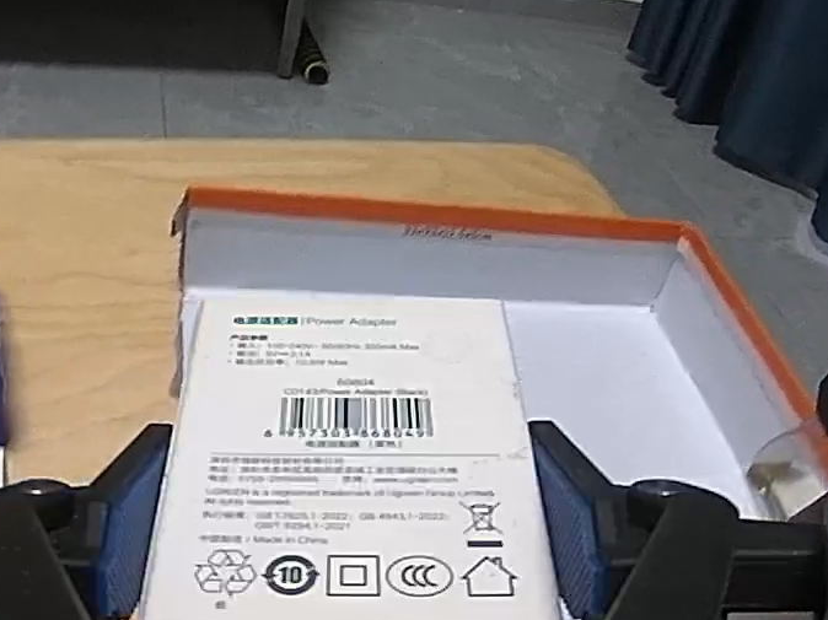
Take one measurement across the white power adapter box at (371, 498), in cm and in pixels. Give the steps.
True size ≈ 5.4 cm
Opposite edges: (162, 494), (539, 502)
Apparent size = √((539 - 162)² + (502 - 494)²) = 377 px
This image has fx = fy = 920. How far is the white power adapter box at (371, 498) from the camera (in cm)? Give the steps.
Depth = focal length × true size / apparent size = 920 × 5.4 / 377 = 13.2 cm
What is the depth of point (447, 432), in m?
0.139
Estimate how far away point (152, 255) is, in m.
0.395
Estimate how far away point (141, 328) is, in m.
0.357
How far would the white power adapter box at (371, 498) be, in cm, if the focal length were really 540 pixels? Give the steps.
Depth = focal length × true size / apparent size = 540 × 5.4 / 377 = 7.7 cm
